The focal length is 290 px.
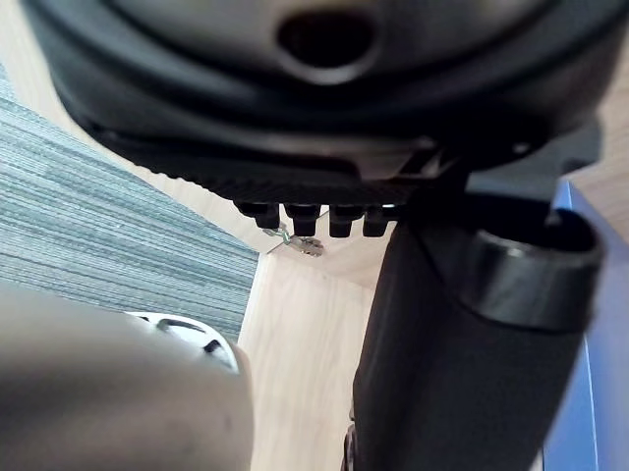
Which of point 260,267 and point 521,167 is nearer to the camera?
point 521,167

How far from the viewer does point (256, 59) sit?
0.04 metres

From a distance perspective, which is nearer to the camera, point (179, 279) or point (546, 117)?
point (546, 117)

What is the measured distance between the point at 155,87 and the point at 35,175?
0.60m

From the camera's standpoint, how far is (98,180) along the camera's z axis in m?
0.50

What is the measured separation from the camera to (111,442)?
105 millimetres

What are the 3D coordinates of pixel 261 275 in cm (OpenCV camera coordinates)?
(-12.6, 4.9, 57.8)

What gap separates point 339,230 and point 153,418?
12.1 cm

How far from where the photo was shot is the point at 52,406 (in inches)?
3.66

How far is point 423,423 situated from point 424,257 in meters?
0.03

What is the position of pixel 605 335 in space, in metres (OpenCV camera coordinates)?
(0.244, 0.074, 0.251)

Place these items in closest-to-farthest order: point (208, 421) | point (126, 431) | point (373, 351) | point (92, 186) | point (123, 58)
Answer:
point (123, 58) < point (373, 351) < point (126, 431) < point (208, 421) < point (92, 186)

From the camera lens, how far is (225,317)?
56.6 cm

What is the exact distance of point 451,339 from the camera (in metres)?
0.04

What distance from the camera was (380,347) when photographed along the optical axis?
0.191 feet

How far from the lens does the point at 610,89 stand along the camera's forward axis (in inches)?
6.88

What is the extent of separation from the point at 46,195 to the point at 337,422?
25.06 inches

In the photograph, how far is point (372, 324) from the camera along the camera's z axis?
0.222 feet

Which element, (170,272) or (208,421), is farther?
(170,272)

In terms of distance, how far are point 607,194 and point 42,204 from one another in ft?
2.37

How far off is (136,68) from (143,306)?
1.800 ft

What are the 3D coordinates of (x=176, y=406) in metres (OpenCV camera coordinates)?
(-0.076, 0.080, 0.149)

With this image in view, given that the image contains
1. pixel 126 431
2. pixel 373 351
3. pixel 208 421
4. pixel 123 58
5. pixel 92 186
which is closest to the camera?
pixel 123 58
